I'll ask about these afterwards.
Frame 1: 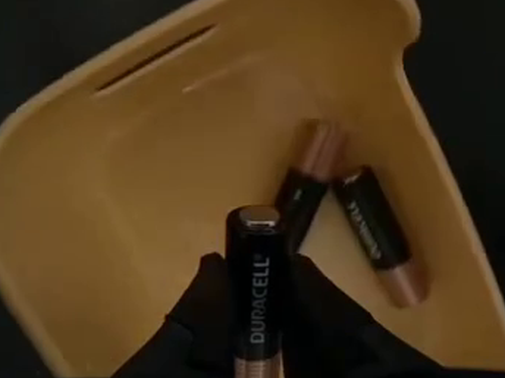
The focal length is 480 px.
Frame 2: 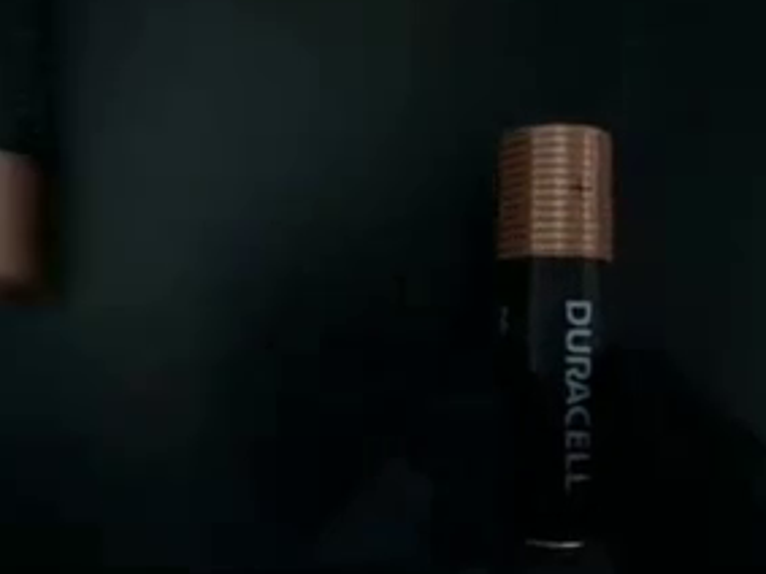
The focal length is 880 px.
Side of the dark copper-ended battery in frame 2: right.
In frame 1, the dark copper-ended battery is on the right.
